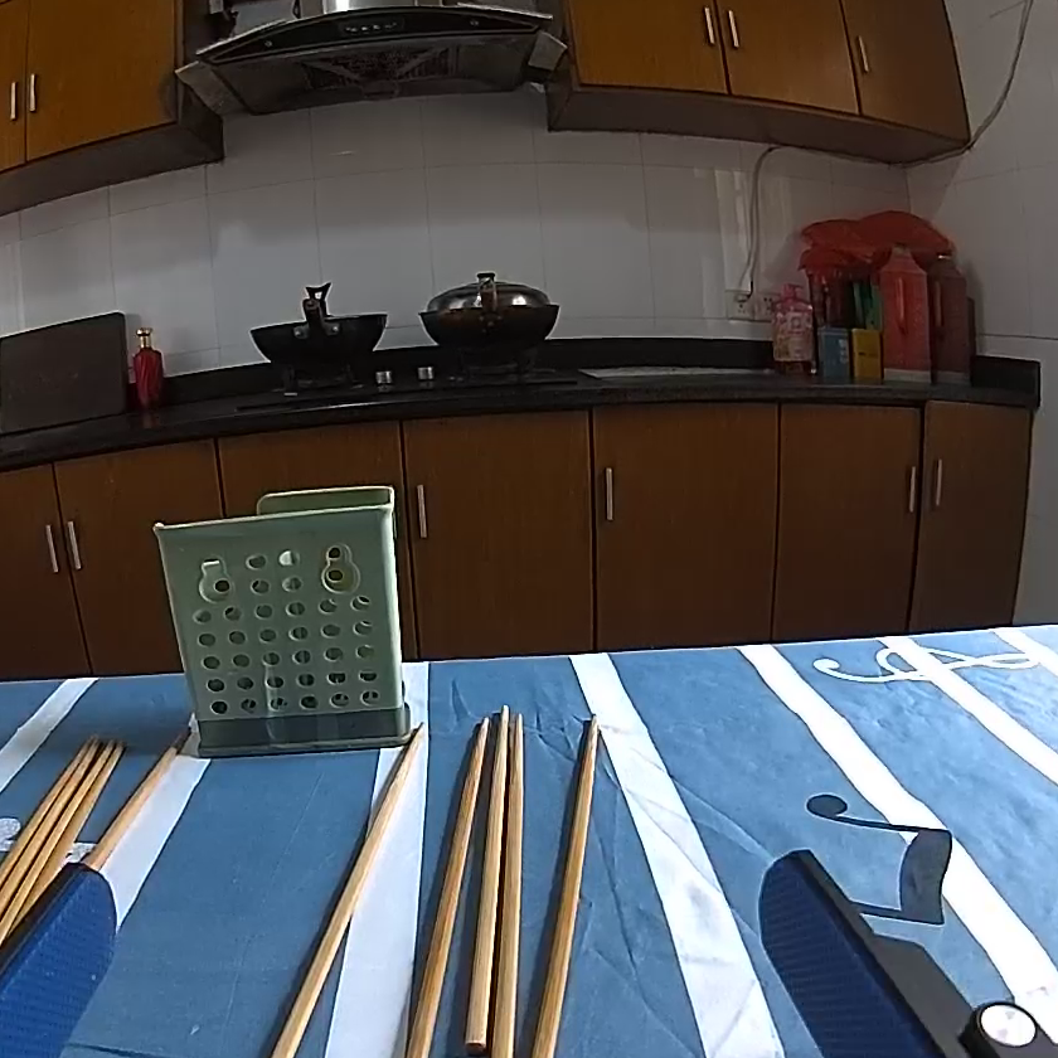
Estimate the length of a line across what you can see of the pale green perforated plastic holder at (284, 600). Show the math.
Physical size ≈ 12.5 cm
Edges: (177, 630), (397, 615)
Apparent size = sqrt((397 - 177)^2 + (630 - 615)^2) = 221 px
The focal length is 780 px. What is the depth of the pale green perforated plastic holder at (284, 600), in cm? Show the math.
Distance = focal length * physical size / apparent size = 780 * 12.5 / 221 = 44.1 cm
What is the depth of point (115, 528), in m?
1.538
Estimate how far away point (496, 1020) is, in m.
0.250
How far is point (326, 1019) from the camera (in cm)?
25.7
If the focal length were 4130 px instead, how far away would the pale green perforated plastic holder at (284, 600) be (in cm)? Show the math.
Distance = focal length * physical size / apparent size = 4130 * 12.5 / 221 = 233.6 cm
